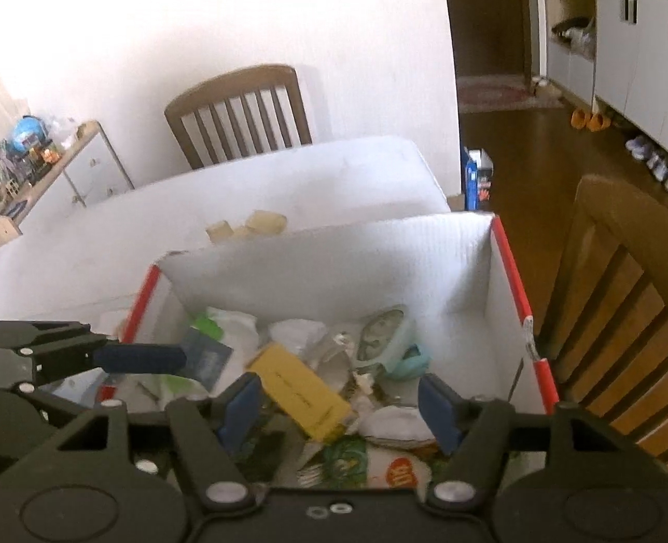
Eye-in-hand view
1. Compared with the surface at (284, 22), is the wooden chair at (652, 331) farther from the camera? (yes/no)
No.
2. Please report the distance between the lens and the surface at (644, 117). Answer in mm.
Approximately 1438 mm.
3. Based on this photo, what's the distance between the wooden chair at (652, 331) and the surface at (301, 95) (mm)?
That's roughly 1208 mm.
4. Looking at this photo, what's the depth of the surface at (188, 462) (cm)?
The surface at (188, 462) sits about 6.2 cm away.
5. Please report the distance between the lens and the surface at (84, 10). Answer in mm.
Maybe 887 mm.
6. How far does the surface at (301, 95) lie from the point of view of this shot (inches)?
The depth is 48.1 in.
